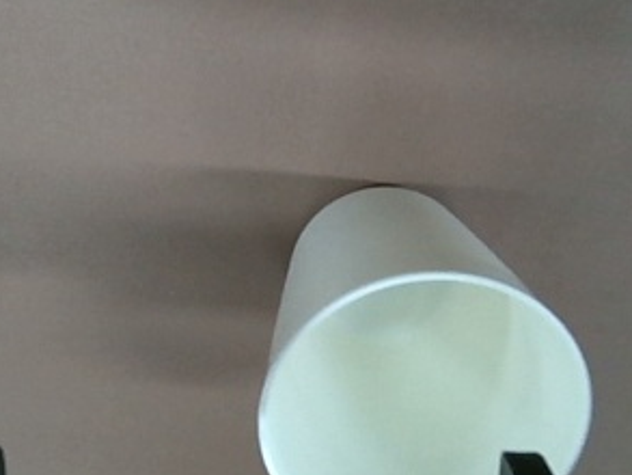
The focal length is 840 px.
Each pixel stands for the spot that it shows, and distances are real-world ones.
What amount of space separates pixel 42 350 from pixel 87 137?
0.08 m

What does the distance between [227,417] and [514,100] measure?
142mm

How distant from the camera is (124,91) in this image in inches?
9.57

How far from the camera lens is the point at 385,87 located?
0.812ft

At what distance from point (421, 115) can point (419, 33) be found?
0.03 meters

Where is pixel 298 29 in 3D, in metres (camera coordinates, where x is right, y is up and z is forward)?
(-0.005, 0.060, 0.239)

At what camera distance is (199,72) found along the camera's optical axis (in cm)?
24.2

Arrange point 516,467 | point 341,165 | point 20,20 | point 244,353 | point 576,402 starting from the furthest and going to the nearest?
point 244,353
point 341,165
point 20,20
point 576,402
point 516,467

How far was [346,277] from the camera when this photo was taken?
0.19 meters

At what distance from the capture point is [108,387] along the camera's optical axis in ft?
0.93

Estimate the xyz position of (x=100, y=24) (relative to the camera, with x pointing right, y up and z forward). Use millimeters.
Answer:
(-62, 61, 235)

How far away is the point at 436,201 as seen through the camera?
10.38 inches

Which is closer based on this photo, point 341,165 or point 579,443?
point 579,443

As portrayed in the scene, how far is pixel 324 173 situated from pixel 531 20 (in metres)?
0.08

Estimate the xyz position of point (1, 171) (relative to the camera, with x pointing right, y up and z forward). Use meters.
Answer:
(-0.095, 0.020, 0.251)

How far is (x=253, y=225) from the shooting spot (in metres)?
0.26

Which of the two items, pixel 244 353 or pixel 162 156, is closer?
pixel 162 156

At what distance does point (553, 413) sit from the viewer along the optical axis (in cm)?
20.6

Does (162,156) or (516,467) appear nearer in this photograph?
(516,467)

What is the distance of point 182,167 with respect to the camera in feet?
0.83

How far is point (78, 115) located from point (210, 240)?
5.6 centimetres

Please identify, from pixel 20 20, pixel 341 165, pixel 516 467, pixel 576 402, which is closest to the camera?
pixel 516 467

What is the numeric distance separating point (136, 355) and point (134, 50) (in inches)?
4.00
